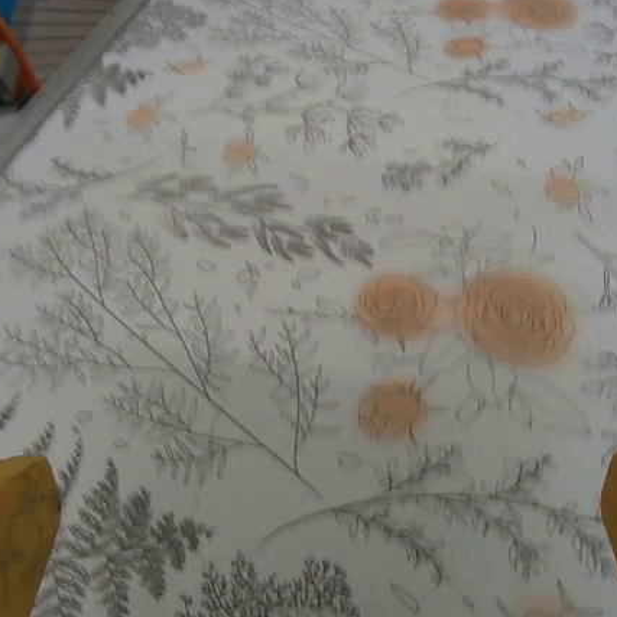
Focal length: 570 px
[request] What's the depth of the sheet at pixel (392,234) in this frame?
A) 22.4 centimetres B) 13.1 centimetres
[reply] A) 22.4 centimetres
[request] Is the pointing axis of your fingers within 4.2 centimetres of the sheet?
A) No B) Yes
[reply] B) Yes
